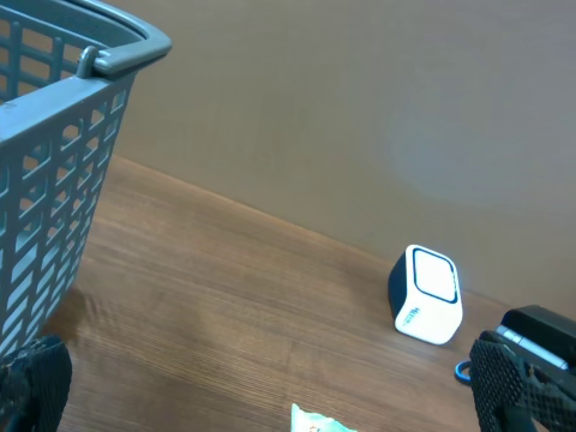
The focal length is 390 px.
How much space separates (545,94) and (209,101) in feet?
1.65

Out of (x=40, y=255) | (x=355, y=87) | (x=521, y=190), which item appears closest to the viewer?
(x=40, y=255)

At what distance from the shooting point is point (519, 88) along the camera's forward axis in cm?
57.7

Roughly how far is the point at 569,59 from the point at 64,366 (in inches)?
27.30

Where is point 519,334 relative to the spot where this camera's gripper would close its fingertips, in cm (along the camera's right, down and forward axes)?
(18.0, 5.6, 20.6)

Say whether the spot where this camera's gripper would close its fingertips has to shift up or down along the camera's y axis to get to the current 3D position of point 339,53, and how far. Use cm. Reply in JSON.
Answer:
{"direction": "up", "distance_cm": 27.2}

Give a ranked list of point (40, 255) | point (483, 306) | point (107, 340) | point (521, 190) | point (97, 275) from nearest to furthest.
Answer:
1. point (40, 255)
2. point (107, 340)
3. point (97, 275)
4. point (521, 190)
5. point (483, 306)

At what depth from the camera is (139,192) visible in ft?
1.99

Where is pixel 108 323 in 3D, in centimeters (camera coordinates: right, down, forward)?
(-18.5, 11.1, 39.1)

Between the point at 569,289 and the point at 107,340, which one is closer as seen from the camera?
the point at 107,340

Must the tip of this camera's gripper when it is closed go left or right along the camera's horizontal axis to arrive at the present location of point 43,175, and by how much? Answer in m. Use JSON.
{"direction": "left", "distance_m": 0.122}

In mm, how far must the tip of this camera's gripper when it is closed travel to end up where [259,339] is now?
376

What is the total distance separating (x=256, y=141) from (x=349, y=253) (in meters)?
0.26

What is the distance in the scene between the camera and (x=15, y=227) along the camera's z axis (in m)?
0.18

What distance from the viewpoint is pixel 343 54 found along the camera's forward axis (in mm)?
573

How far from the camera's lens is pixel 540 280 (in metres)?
0.73

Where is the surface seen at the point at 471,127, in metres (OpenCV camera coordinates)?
(0.281, -0.136, 0.609)

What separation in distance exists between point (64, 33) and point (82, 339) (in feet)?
0.91

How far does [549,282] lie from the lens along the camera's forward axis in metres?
0.73

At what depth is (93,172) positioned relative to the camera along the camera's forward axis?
0.28 m

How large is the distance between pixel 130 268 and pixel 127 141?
289 millimetres

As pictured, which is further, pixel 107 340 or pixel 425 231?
pixel 425 231

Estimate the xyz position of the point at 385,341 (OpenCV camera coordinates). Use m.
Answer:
(0.133, 0.172, 0.538)

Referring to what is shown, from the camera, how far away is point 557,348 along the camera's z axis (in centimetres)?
28.0

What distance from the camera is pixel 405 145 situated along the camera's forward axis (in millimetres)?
631

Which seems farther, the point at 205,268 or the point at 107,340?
the point at 205,268

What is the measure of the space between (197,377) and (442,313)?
1.140ft
